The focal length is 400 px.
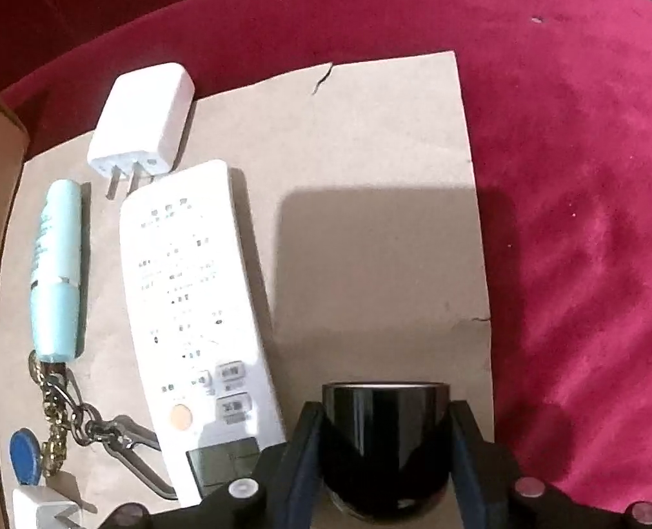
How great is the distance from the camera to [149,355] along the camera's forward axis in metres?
0.13

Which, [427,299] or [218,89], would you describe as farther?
[218,89]

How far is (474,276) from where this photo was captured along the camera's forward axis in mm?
132

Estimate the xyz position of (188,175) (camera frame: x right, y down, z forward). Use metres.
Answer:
(-0.052, -0.034, 0.142)

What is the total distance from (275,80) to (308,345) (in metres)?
0.12

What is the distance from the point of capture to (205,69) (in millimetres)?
200

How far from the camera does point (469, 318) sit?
5.04 inches

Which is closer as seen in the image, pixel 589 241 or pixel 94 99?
pixel 589 241

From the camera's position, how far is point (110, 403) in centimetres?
14.4

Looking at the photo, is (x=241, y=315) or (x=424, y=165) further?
(x=424, y=165)

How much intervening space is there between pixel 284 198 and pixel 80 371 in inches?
4.72

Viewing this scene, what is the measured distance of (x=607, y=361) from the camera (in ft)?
0.39

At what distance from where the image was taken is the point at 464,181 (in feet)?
0.47

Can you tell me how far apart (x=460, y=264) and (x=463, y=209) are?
0.02 meters

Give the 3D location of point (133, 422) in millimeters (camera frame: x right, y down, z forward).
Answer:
(-81, 61, 140)

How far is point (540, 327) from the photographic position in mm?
126

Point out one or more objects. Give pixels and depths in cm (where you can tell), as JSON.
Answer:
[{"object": "pale blue tube", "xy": [58, 276], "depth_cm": 14.9}, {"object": "glossy black cup", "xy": [385, 463], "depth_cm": 9.0}, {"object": "white remote", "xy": [195, 302], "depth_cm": 12.9}, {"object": "white charger", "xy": [142, 121], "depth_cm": 15.7}, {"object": "small white plug", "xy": [42, 520]}, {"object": "keychain", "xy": [64, 423], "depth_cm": 14.5}]

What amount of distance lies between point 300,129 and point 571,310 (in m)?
0.13
